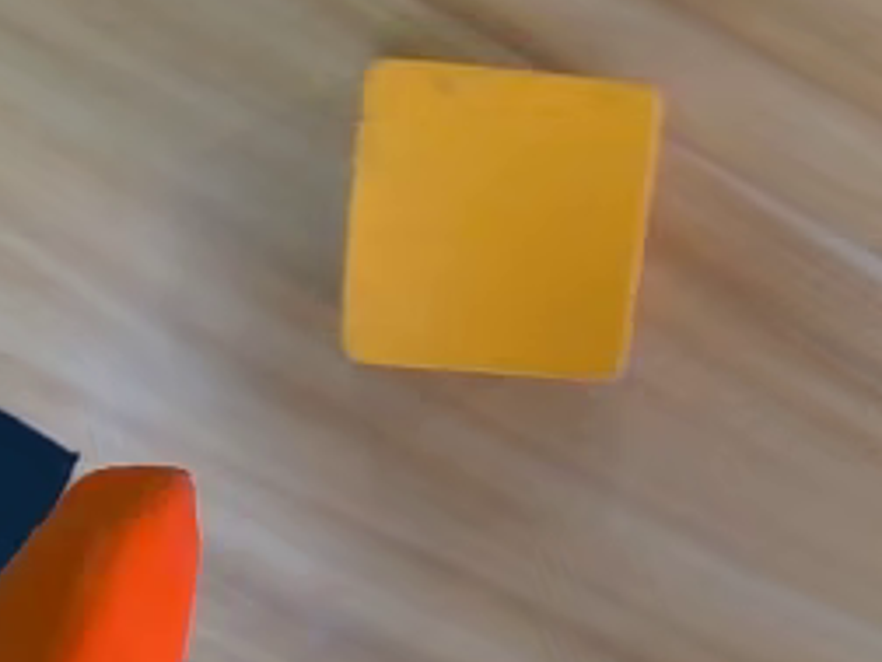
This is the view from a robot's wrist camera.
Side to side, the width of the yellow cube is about four centimetres.
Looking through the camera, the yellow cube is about eighteen centimetres away.
